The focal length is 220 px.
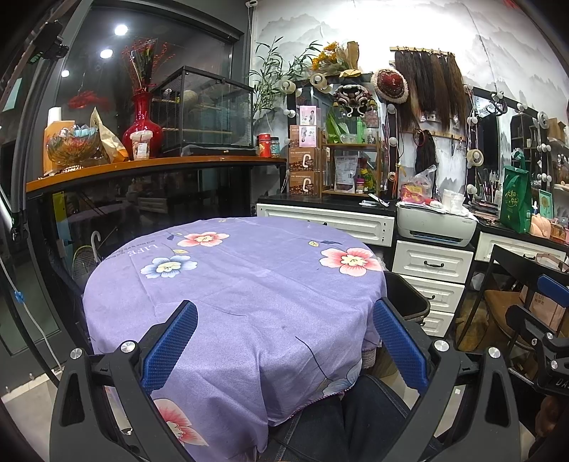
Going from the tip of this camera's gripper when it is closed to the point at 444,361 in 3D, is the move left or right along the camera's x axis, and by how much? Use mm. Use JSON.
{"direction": "right", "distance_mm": 59}

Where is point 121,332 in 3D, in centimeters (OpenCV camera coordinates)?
(-24.8, 14.2, 23.6)

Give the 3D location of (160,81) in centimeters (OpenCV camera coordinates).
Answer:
(-71.7, -90.0, 85.9)

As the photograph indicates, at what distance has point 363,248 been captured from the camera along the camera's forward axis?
57.5 centimetres

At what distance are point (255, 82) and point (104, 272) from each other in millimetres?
1704

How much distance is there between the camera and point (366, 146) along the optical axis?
1075mm

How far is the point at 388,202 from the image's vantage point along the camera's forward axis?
1.05m

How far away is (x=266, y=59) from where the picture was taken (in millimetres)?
1311

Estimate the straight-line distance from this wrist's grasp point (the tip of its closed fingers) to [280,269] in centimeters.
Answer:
33.1

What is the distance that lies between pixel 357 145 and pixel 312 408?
1.19 metres

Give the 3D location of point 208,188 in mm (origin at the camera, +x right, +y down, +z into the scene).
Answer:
(-713, -460, 1903)

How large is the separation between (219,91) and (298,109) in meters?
0.57

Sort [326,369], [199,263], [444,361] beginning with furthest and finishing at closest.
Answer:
[199,263] > [326,369] > [444,361]

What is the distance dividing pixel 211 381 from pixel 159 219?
1.90m

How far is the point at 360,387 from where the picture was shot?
35.0 cm

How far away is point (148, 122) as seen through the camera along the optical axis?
84.7 cm

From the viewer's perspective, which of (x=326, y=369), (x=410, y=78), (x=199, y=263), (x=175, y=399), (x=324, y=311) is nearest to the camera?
(x=175, y=399)

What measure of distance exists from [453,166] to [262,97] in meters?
1.46

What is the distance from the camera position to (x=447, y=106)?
0.87 m

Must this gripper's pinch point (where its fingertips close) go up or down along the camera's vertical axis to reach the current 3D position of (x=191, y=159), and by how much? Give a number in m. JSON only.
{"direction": "up", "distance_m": 0.374}

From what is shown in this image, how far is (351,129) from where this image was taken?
4.064ft

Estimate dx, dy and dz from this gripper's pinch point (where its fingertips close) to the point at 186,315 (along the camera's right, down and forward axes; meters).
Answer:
(-0.052, 0.007, -0.028)

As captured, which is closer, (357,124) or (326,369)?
(326,369)

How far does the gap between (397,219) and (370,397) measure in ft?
2.71

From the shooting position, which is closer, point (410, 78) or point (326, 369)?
point (326, 369)

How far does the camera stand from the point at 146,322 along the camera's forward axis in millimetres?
268
